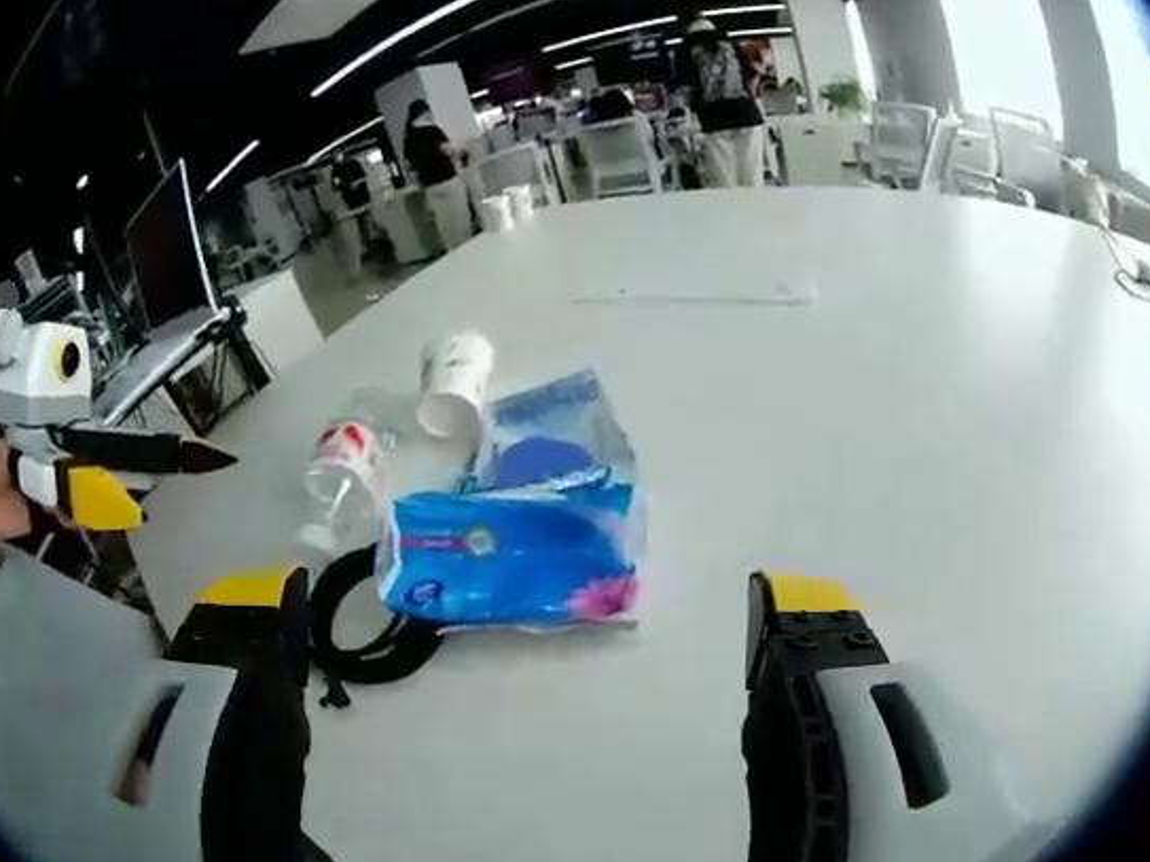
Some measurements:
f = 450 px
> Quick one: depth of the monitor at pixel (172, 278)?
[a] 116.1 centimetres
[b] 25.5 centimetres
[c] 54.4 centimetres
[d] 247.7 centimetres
[c]
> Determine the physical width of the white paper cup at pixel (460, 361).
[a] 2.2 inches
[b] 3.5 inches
[a]
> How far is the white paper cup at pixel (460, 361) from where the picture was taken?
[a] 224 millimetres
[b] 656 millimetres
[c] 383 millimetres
[c]
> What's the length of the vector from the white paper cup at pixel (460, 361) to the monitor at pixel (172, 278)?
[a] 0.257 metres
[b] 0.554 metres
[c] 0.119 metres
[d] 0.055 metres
[b]
